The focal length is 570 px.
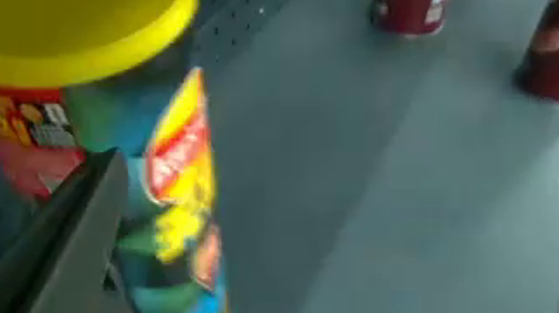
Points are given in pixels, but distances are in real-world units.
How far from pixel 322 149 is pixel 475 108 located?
0.432 ft

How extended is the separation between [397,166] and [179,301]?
0.220m

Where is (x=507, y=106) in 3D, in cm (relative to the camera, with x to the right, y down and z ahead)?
(18.4, -3.9, 44.9)

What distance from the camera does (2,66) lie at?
140 millimetres

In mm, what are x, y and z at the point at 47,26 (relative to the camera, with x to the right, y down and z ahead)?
(-58, -32, 148)

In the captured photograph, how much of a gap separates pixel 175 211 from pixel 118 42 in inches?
2.75

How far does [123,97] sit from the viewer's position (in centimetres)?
15.2

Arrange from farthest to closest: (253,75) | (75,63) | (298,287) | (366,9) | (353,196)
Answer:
(366,9) → (253,75) → (353,196) → (298,287) → (75,63)

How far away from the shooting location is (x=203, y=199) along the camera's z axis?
210 millimetres

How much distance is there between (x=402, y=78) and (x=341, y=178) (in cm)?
13.0

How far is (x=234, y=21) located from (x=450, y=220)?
238 mm

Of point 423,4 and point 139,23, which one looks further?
point 423,4

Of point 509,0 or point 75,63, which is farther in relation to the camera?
point 509,0

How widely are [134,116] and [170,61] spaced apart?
0.71 inches

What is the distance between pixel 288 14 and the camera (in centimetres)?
55.0

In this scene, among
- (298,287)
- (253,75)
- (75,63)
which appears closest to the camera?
(75,63)

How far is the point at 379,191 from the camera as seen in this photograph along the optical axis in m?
0.387

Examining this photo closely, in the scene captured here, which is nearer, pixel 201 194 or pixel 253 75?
pixel 201 194

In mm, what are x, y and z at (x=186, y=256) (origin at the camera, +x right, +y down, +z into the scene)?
(-35, 39, 216)

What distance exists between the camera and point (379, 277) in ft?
1.104

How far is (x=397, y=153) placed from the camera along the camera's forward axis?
0.414 m

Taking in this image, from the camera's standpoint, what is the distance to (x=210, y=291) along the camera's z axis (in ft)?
0.818

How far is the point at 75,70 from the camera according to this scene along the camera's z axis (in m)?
0.142
